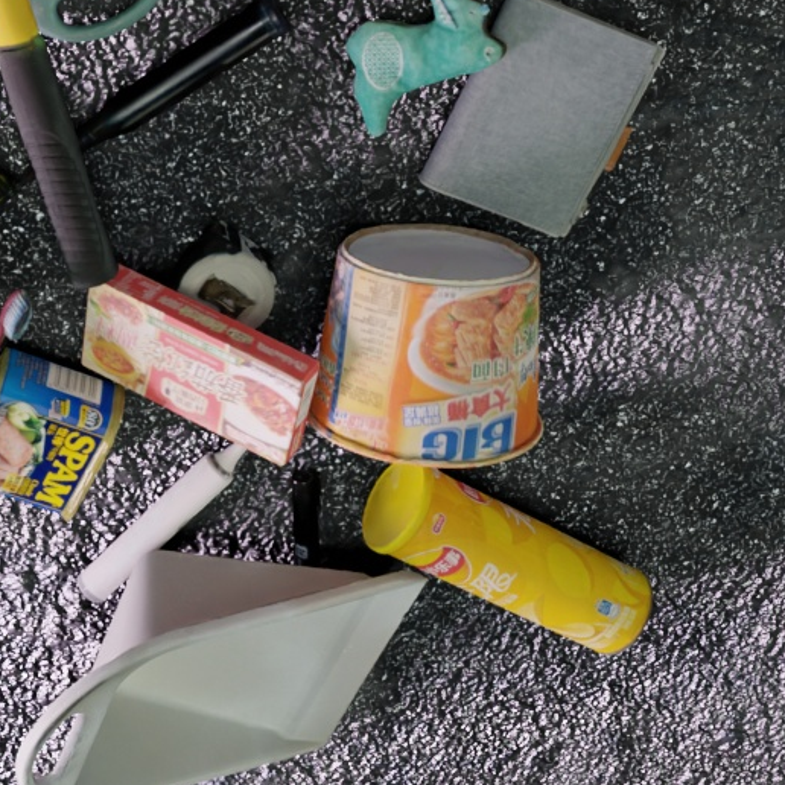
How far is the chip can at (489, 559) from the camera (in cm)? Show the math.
Edge pixels: (369, 495), (646, 621)
Physical span parallel to the image plane ≈ 21.8 cm
Span in the image = sqrt((646 - 369)^2 + (621 - 495)^2) = 304 px
Focal length ≈ 1400 px
Depth = focal length * physical span / span in the image = 1400 * 21.8 / 304 = 100.4 cm
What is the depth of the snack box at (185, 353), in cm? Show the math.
Edge pixels: (86, 306), (307, 417)
Physical span parallel to the image plane ≈ 15.4 cm
Span in the image = sqrt((307 - 86)^2 + (417 - 306)^2) = 247 px
Depth = focal length * physical span / span in the image = 1400 * 15.4 / 247 = 87.3 cm
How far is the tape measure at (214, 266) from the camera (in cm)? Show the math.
Edge pixels: (182, 253), (275, 299)
Physical span parallel to the image plane ≈ 6.6 cm
Span in the image = sqrt((275 - 182)^2 + (299 - 253)^2) = 104 px
Depth = focal length * physical span / span in the image = 1400 * 6.6 / 104 = 88.8 cm
